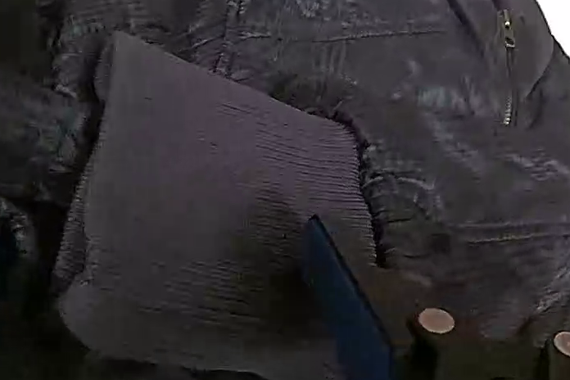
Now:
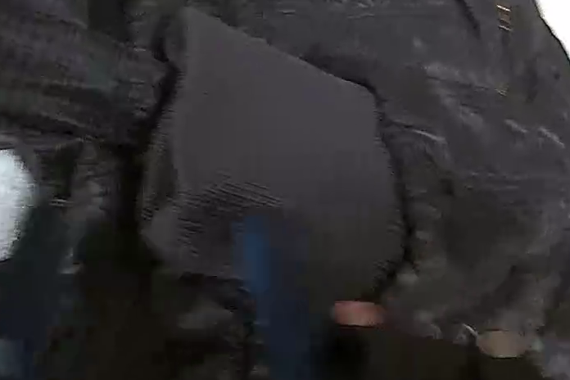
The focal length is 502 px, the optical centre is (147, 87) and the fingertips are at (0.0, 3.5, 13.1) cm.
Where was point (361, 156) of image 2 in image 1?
[332, 213]
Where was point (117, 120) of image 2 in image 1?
[29, 173]
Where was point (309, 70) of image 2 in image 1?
[268, 104]
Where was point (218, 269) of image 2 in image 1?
[152, 353]
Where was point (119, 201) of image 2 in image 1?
[36, 272]
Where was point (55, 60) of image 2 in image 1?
out of view
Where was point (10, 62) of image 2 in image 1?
out of view
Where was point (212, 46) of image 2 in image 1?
[143, 80]
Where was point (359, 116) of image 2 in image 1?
[332, 162]
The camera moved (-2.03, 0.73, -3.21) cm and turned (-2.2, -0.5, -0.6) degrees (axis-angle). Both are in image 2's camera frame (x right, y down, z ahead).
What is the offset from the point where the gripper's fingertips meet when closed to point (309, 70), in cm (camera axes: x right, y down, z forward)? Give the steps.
In image 1: (268, 104)
Lens distortion: too large to triangulate
Depth by eye ~ 17.0 cm
Right of the camera ~ 5.7 cm
Down from the camera ~ -0.6 cm
From the fingertips = (right, down, depth) - fingertips = (5.7, -0.6, 17.0) - (0.0, 3.5, 13.1) = (5.7, -4.1, 3.9) cm
If I closed now, would that point be between the fingertips? no
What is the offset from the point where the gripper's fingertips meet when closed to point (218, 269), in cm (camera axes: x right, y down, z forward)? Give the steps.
In image 1: (152, 353)
Lens distortion: too large to triangulate
Depth by eye ~ 15.2 cm
Right of the camera ~ 2.3 cm
Down from the camera ~ 5.8 cm
From the fingertips = (right, down, depth) - fingertips = (2.3, 5.8, 15.2) - (0.0, 3.5, 13.1) = (2.3, 2.3, 2.1) cm
If I closed now, would that point be between the fingertips? no
